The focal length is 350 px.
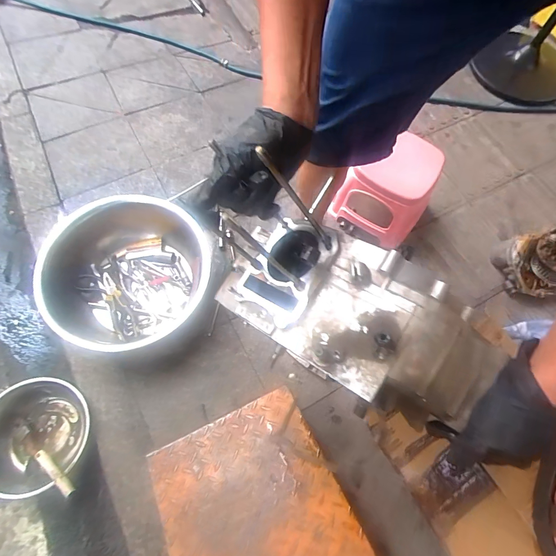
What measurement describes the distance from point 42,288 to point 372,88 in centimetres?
81.6

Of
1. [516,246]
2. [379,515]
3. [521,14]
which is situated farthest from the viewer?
[516,246]

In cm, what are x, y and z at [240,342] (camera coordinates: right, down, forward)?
(-10.1, 17.4, 93.7)

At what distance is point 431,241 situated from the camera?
3.673ft

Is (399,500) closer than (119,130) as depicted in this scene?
Yes

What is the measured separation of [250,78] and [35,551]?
153.0 centimetres

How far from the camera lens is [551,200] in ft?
3.804

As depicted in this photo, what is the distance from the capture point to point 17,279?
1.014 m

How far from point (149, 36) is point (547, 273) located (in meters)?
1.720

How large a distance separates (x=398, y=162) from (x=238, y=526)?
93.5cm

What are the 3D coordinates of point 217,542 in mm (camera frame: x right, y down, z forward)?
(-121, 530, 695)

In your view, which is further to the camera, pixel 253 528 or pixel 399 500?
pixel 399 500

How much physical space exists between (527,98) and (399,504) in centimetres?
150.4

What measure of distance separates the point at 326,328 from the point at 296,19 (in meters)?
0.300

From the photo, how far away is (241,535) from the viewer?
700 millimetres

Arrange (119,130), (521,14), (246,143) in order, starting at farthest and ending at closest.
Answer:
(119,130)
(521,14)
(246,143)

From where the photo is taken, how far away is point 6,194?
1.103 m

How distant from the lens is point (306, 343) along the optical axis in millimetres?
369

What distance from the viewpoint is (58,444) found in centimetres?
84.6

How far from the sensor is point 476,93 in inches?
52.10

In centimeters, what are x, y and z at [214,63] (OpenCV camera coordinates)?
(-25.5, -86.2, 139.4)

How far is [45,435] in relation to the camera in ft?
2.800

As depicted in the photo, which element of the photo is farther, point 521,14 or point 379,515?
point 379,515
